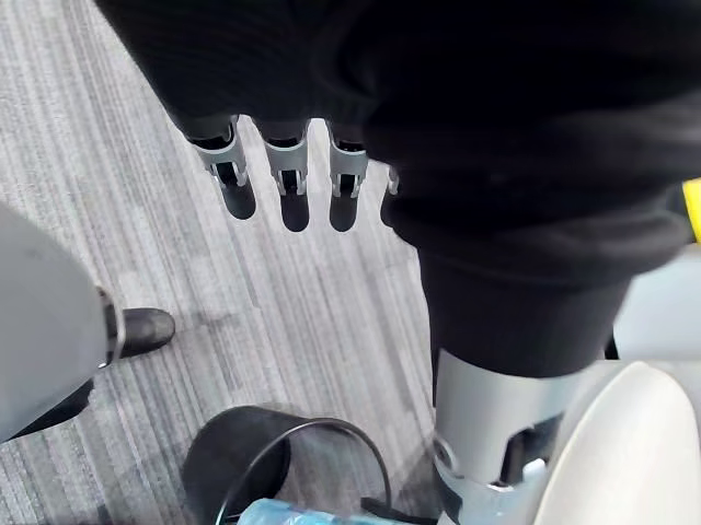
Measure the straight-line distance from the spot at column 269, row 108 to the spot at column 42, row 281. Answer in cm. Roughly 16.6 cm.
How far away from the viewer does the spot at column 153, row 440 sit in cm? Roughly 46.8 cm.
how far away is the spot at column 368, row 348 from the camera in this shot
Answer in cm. Roughly 68.5 cm.
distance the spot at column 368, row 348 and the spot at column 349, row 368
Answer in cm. Roughly 5.8 cm.
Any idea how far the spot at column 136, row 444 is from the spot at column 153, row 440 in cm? Roughly 2.1 cm.
